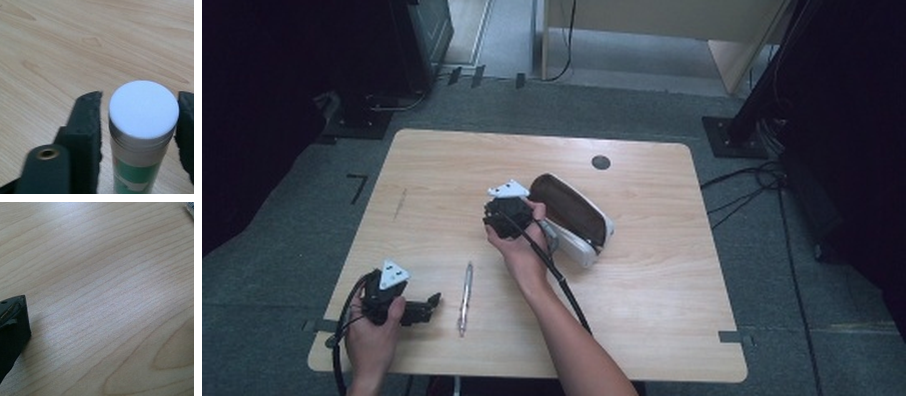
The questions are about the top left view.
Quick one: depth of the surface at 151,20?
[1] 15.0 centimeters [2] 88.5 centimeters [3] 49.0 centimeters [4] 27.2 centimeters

4

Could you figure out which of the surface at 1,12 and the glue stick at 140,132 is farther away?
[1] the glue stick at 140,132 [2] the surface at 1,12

2

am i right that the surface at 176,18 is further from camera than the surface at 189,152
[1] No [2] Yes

2

